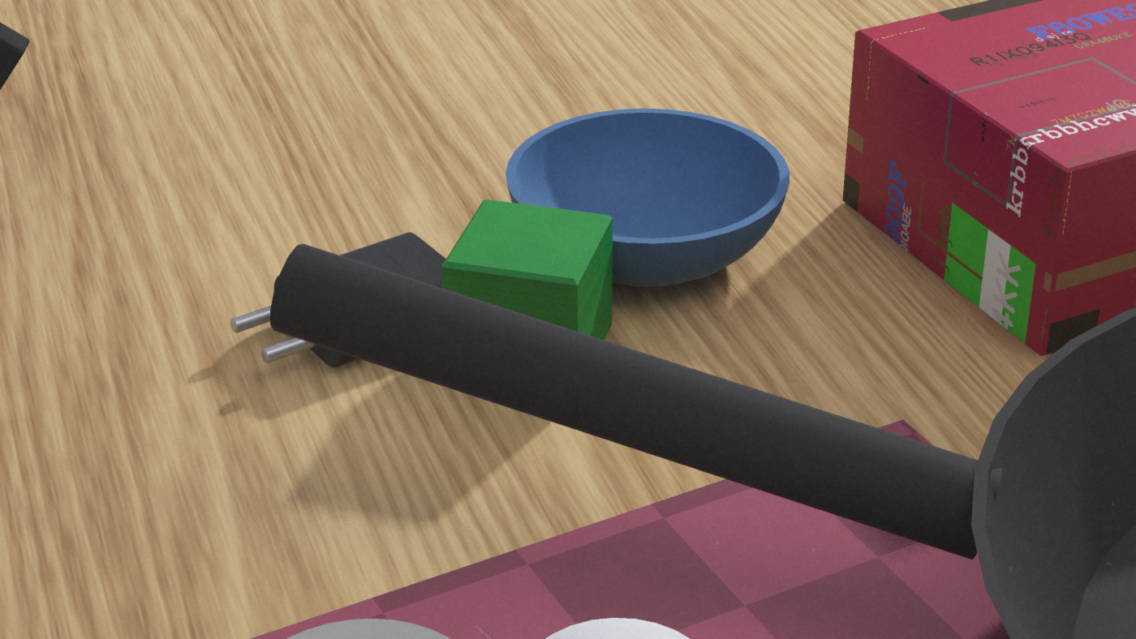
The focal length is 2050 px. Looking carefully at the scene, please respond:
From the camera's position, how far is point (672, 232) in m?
0.637

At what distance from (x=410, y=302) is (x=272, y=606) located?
0.082m

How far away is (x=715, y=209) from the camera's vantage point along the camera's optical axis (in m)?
0.643

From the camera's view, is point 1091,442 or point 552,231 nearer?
point 1091,442

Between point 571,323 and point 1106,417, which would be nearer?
point 1106,417

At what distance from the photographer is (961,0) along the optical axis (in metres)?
0.795

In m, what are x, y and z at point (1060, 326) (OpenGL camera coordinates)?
(0.139, -0.002, -0.580)

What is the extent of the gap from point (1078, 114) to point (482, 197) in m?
0.193

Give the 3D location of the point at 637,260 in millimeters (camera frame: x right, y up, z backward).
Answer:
(20, 17, -588)

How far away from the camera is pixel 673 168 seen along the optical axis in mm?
654

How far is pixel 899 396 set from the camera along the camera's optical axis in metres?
0.567

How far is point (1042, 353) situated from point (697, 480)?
0.116 meters

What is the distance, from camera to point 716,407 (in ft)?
1.530

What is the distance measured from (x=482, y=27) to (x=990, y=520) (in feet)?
1.255

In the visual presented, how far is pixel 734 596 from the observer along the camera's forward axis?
494mm

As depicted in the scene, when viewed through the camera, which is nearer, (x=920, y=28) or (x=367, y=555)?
(x=367, y=555)

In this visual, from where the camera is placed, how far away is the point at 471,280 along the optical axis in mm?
555
